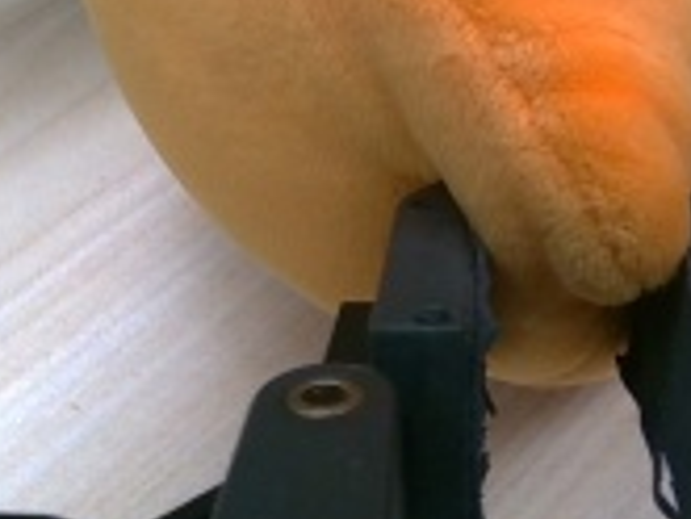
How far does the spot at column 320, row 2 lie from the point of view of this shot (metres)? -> 0.105 metres from the camera.
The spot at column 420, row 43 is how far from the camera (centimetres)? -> That's 8.4 centimetres.
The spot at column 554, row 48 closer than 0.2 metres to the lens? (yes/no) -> yes
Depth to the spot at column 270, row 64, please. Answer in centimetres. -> About 9.8 centimetres from the camera.
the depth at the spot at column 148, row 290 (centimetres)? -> Close to 16.9 centimetres.
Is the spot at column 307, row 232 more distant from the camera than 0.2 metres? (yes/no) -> no
